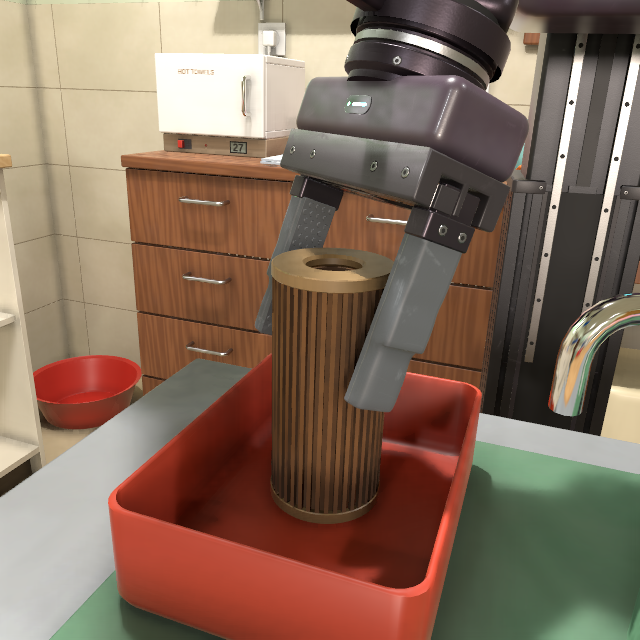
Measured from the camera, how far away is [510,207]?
75.4cm

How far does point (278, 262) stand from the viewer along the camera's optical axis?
0.909 feet

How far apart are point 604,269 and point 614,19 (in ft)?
1.03

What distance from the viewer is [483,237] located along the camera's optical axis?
1.21 metres

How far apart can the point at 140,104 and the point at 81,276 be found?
68.4 centimetres

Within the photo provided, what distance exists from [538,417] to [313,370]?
65.5cm

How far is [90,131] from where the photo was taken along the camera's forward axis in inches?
79.44

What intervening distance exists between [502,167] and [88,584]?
0.25m

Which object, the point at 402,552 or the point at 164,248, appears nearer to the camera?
the point at 402,552

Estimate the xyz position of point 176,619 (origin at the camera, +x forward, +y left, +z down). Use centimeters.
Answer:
(24.0, 5.7, 11.9)

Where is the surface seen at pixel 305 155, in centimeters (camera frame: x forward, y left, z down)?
(29.0, 0.7, -7.9)

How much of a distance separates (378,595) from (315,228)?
7.22 inches

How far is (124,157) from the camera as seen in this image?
1428 mm

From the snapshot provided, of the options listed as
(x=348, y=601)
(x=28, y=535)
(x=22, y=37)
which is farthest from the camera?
(x=22, y=37)

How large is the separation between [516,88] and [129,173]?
988 millimetres

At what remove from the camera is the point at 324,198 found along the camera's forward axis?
318 mm

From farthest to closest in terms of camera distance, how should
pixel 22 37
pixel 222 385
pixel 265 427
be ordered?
pixel 22 37 > pixel 222 385 > pixel 265 427

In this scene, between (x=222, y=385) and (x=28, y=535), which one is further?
(x=222, y=385)

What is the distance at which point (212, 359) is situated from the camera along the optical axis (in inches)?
60.72

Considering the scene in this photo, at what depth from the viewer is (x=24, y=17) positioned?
1.95 metres

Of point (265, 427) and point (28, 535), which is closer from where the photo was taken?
point (28, 535)

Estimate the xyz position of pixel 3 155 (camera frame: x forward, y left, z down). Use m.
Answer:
(1.350, 0.707, -0.367)

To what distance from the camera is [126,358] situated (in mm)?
2282
